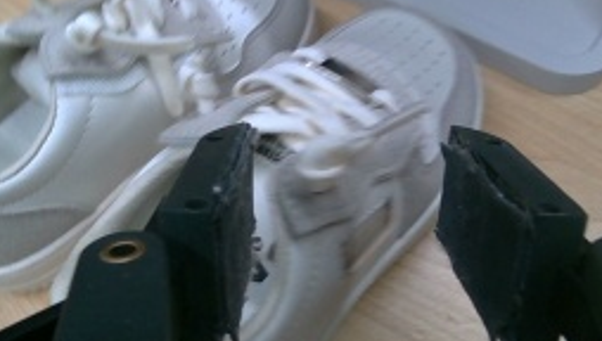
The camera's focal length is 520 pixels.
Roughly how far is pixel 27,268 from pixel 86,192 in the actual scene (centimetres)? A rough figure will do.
They're about 3 cm apart.
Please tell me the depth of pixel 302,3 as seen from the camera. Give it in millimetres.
198 mm, roughly.
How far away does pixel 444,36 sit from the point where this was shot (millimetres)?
175 mm or so.
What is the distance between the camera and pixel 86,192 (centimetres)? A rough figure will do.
15 cm, roughly.
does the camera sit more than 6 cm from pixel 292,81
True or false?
True.
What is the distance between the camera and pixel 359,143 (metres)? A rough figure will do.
That's 0.13 m.
